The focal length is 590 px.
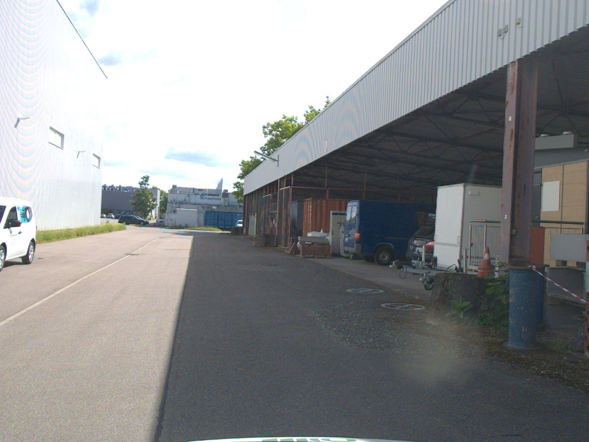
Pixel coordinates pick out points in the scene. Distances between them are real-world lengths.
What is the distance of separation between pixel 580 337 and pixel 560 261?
56.0 inches

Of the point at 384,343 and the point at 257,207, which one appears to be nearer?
the point at 384,343

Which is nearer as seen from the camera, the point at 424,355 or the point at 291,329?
the point at 424,355

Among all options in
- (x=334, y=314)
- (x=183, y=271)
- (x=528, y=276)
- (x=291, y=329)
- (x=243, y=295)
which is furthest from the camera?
(x=183, y=271)

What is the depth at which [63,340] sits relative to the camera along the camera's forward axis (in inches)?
295

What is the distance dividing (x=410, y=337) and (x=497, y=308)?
1589 mm

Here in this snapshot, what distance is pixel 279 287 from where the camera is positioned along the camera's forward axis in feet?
45.3

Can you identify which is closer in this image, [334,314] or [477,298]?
[477,298]

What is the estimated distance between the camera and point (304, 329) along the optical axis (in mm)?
8477

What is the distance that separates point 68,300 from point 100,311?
1777 millimetres

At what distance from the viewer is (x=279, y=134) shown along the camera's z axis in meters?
68.7

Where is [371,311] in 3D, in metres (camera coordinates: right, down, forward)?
(1.33, 1.48, 10.31)

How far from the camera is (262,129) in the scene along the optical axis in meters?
72.8

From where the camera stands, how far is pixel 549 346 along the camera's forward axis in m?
7.62

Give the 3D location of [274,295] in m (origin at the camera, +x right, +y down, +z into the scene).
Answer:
(-0.41, 1.45, 12.17)

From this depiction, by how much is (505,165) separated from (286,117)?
6354 cm

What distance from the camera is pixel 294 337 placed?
7817mm

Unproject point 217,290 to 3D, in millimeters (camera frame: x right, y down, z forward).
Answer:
(-1672, 1431, 12846)

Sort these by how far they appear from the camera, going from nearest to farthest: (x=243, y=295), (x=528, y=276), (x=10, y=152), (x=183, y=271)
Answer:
(x=528, y=276), (x=243, y=295), (x=183, y=271), (x=10, y=152)

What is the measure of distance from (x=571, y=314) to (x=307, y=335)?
388cm

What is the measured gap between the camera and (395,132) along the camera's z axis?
24611 millimetres

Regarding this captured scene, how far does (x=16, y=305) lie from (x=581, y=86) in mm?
14380

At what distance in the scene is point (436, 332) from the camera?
8372 millimetres
